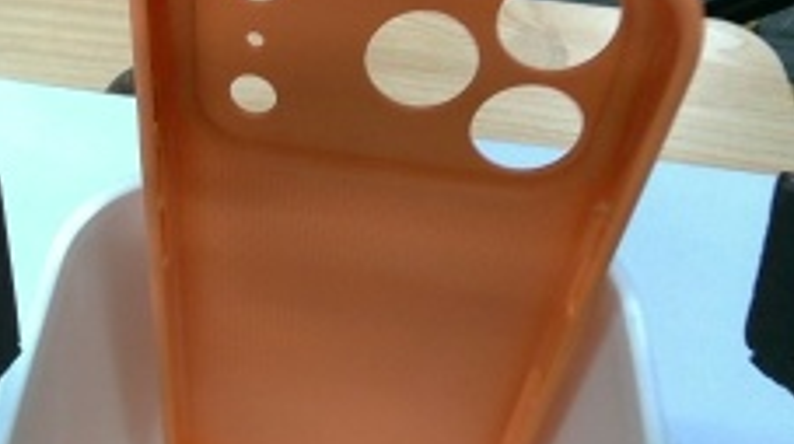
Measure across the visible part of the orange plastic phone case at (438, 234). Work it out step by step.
Physical span ≈ 7.1 cm
Opposite edges: (148, 199), (609, 255)
Apparent span = sqrt((609 - 148)^2 + (255 - 199)^2) = 464 px
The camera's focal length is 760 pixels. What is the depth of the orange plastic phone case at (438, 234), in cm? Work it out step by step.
Depth = focal length * physical span / apparent span = 760 * 7.1 / 464 = 11.6 cm
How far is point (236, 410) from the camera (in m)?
0.157
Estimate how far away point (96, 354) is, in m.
0.141
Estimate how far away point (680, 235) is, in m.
0.238
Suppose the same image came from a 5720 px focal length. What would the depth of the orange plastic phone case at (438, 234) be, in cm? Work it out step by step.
Depth = focal length * physical span / apparent span = 5720 * 7.1 / 464 = 87.5 cm
